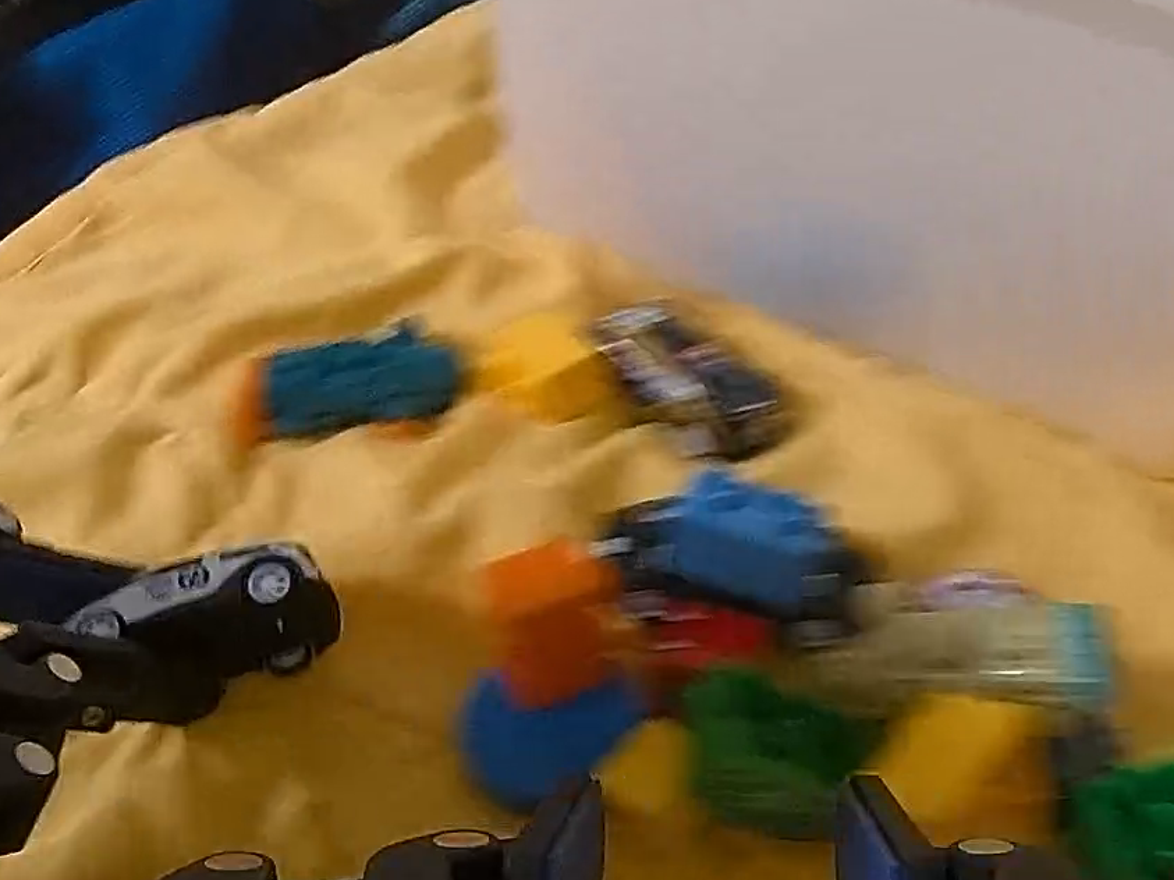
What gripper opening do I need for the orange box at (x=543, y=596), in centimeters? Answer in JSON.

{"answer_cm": 2.2}

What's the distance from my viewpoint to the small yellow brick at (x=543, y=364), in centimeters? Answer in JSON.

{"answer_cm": 26.8}

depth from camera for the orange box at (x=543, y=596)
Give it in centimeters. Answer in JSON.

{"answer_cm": 19.5}

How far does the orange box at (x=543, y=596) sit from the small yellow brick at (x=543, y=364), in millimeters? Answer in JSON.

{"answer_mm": 94}

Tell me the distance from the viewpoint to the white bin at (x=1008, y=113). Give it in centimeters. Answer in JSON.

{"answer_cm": 22.2}

